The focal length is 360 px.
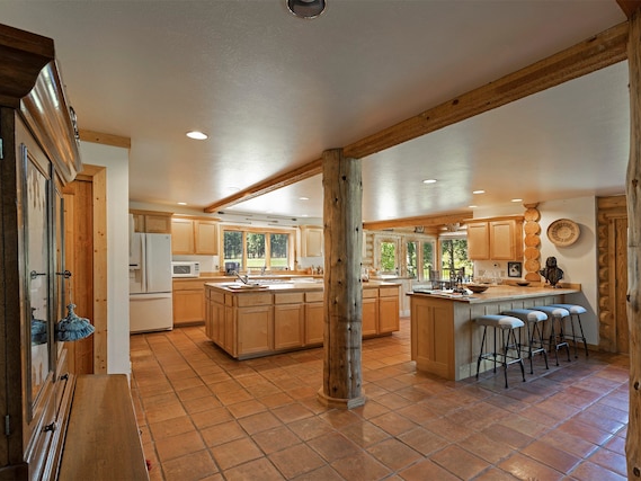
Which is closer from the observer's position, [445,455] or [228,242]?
[445,455]

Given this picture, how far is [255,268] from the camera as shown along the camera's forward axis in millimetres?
8123

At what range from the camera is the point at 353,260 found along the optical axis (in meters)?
3.09

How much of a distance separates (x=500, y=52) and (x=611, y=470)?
257 centimetres

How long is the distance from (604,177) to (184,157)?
453 cm

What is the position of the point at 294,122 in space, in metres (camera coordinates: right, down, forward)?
(-0.17, -0.80, 2.45)

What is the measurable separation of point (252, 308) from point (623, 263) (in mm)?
5135

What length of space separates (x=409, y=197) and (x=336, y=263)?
277cm

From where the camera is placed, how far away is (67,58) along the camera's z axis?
5.48ft

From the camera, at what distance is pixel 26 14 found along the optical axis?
53.9 inches

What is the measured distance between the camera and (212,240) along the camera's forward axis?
286 inches

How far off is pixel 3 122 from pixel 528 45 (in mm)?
1858

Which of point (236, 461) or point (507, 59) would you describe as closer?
point (507, 59)

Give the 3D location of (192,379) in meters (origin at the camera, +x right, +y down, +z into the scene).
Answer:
(-1.37, 1.49, 3.90)

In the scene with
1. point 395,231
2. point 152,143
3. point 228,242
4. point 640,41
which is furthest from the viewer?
point 395,231

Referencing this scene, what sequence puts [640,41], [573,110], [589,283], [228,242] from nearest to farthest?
1. [640,41]
2. [573,110]
3. [589,283]
4. [228,242]

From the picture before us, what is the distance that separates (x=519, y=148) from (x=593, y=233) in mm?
3186

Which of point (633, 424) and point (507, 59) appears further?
point (507, 59)

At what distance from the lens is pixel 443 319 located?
13.0ft

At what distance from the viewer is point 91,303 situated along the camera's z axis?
287cm

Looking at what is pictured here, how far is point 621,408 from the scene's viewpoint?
3122mm

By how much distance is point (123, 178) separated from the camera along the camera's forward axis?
9.51 ft

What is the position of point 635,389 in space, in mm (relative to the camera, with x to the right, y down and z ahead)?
(1082, 510, 1210)
